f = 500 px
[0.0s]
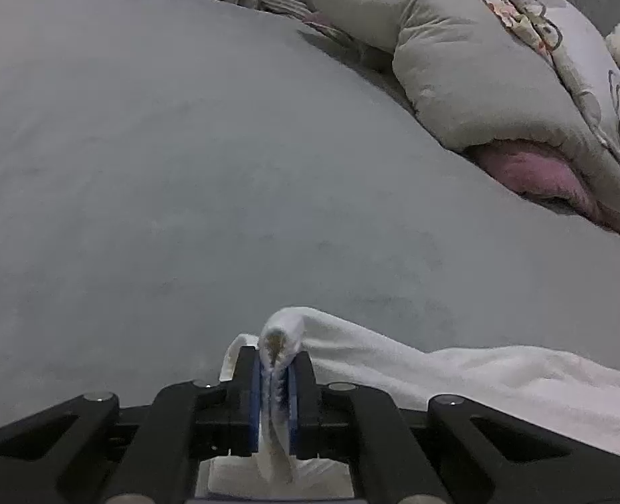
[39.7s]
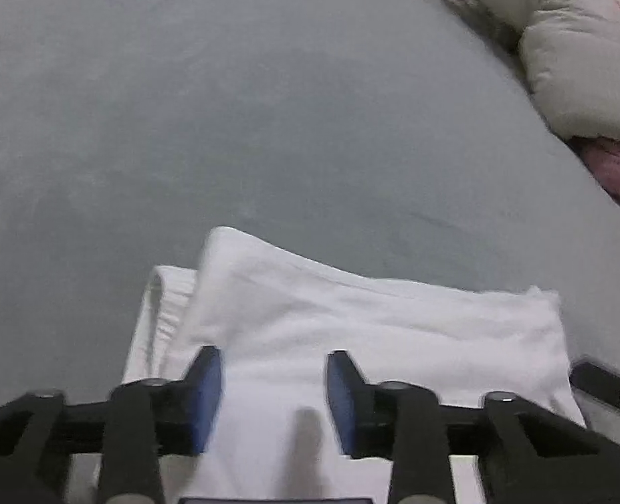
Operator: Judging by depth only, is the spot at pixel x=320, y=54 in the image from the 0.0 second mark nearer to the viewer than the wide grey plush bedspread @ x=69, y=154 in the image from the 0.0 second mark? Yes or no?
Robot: No.
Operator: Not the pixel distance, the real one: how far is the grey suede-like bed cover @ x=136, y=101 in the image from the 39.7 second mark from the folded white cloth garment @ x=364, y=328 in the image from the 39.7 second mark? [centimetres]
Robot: 19.2
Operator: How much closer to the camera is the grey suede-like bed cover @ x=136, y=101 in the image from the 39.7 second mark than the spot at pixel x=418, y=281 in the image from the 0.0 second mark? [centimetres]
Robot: 10.2
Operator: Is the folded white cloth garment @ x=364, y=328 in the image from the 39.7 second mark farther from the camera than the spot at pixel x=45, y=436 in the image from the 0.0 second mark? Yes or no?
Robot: Yes.
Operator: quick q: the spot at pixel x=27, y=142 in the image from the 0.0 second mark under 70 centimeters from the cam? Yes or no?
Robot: Yes.
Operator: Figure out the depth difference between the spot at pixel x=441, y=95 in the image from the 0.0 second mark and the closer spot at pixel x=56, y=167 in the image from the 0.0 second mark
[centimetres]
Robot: 48.3
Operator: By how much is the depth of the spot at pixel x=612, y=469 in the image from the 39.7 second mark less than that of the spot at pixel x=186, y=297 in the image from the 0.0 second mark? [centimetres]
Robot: 20.4
